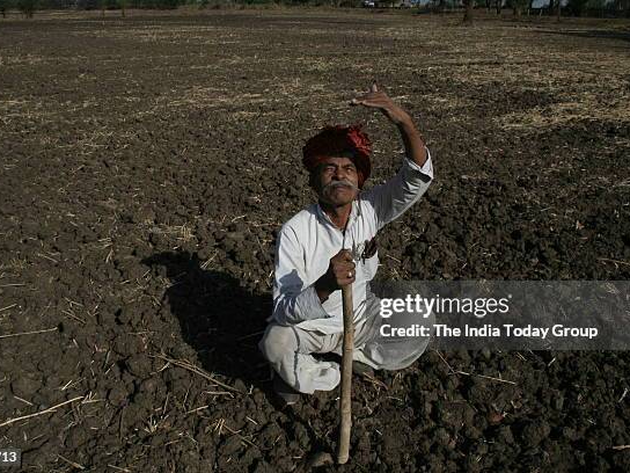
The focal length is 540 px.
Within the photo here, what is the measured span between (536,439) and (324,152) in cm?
162

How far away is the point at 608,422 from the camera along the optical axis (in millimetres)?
2553

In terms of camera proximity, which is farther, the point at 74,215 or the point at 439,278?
the point at 74,215

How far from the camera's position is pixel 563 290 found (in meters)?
3.55

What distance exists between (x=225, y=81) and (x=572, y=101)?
7014mm

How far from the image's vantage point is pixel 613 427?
2523mm

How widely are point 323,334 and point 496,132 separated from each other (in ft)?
18.3

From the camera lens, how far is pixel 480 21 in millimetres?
40616

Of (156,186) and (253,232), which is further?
(156,186)

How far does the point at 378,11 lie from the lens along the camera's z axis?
57.6 metres

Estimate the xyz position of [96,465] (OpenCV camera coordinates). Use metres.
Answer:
(-0.99, 1.04, 2.44)

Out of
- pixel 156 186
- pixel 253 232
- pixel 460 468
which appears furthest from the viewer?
pixel 156 186

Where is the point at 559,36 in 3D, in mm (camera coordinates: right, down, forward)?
(11219, -9155, 25102)

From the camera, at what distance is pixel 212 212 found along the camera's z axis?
489cm

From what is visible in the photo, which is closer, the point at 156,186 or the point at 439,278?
the point at 439,278

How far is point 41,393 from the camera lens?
283 centimetres

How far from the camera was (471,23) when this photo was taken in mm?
35219

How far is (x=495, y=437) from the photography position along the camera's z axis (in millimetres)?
2544

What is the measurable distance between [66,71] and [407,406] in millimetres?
13758

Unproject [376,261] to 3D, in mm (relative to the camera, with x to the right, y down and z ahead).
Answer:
(320, 129, 2813)

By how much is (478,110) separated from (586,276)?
5590 mm

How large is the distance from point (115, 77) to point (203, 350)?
37.2 ft

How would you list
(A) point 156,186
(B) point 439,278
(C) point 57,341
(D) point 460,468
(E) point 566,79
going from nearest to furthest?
(D) point 460,468
(C) point 57,341
(B) point 439,278
(A) point 156,186
(E) point 566,79
